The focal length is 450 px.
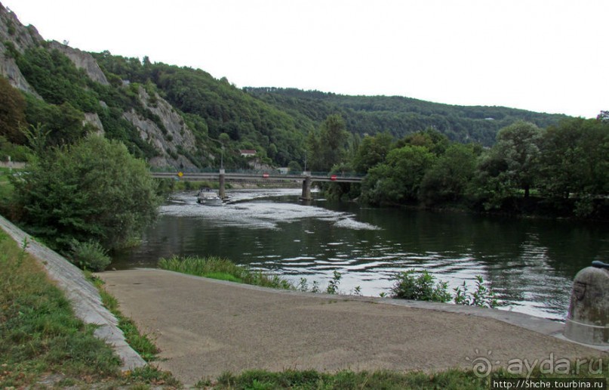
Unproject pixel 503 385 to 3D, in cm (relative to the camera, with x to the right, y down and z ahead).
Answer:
(247, 236, 557)

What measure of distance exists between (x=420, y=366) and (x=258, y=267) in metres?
20.4

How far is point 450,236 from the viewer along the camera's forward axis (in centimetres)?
4128

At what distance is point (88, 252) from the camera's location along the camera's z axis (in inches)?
810

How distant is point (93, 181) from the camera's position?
26516mm

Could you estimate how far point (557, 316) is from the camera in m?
16.3

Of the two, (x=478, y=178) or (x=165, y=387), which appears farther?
(x=478, y=178)

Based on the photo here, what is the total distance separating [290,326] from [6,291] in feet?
16.6

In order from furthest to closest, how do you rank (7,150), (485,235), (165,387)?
(7,150), (485,235), (165,387)

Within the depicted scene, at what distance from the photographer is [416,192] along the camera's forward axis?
77.9m

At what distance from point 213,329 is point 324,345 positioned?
2498 millimetres

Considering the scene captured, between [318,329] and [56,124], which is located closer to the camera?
[318,329]

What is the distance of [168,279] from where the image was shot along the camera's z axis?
1698 centimetres

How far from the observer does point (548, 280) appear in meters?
23.3

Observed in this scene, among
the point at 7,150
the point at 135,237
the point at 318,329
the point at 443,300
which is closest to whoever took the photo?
the point at 318,329

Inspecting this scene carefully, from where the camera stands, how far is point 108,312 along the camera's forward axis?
31.3 feet

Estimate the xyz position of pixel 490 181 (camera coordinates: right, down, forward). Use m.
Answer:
(25.52, -1.92, 61.78)

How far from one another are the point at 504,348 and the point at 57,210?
23.0 m

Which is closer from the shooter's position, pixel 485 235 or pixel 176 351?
pixel 176 351

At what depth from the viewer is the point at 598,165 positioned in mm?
50094

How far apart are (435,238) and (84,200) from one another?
2826cm

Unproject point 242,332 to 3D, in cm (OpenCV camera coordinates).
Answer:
(-118, 262, 859)

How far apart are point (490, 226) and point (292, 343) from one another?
4639 centimetres
